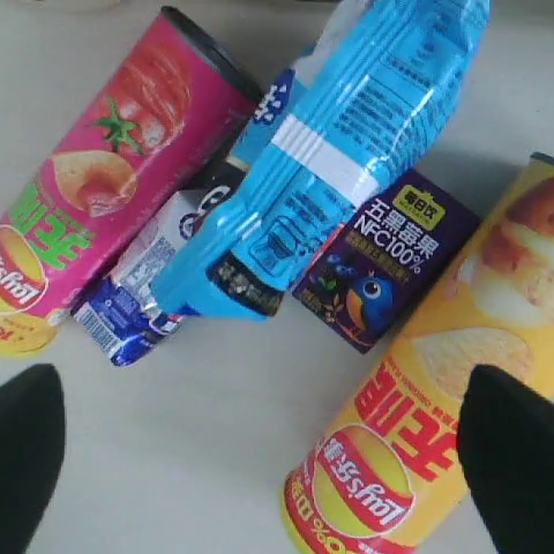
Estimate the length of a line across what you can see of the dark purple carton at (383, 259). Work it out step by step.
Actual size ≈ 8.7 cm
Edge pixels: (329, 324), (441, 191)
Size in pixels = √((441 - 329)² + (324 - 191)²) = 174 px
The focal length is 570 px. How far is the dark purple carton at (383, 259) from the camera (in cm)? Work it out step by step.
Distance = focal length · actual size / size in pixels = 570 · 8.7 / 174 = 28.5 cm
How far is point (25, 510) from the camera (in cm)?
9.8
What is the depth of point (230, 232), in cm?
18.3
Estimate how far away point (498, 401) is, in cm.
10.2
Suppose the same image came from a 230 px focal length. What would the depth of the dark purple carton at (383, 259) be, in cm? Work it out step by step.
Distance = focal length · actual size / size in pixels = 230 · 8.7 / 174 = 11.5 cm
